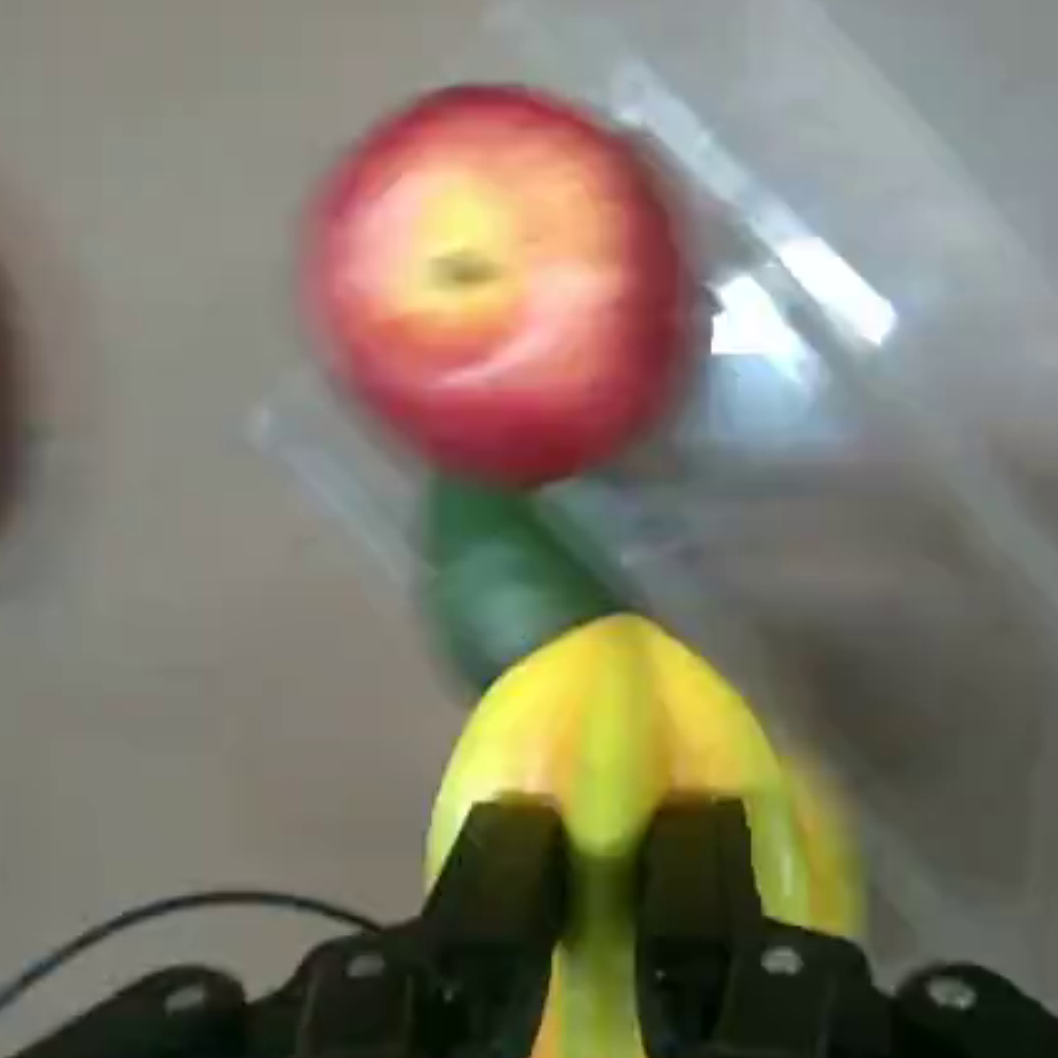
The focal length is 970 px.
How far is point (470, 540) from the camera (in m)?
0.270
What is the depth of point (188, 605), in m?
0.377
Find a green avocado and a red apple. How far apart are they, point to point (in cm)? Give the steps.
Green avocado: at (507, 585), depth ≈ 26.7 cm
Red apple: at (497, 280), depth ≈ 17.6 cm
Offset across the image ≈ 6.1 cm
Depth offset = 26.7 − 17.6 = 9.1 cm
Distance = √(offset across the image² + depth offset²) = √(6.1² + 9.1²) = 11.0 cm
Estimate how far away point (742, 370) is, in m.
0.328
